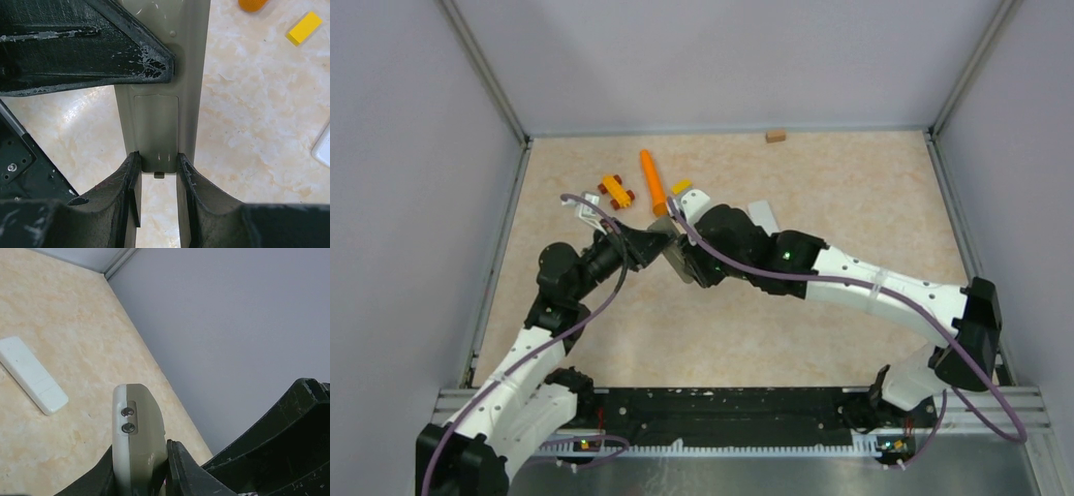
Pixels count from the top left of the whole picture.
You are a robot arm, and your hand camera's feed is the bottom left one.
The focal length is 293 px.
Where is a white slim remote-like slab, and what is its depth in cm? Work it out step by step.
Pixel: (29, 374)
Opposite edges: (1, 339), (59, 409)
Apparent size = √((59 − 1)² + (409 − 339)²) = 91 px
Actual size ≈ 13.3 cm
Distance = focal length × actual size / apparent size = 293 × 13.3 / 91 = 42.8 cm
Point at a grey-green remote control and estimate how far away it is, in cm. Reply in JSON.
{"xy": [139, 444], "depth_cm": 11.1}
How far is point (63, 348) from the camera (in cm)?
56.1
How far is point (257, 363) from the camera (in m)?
0.79
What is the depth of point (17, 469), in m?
0.37
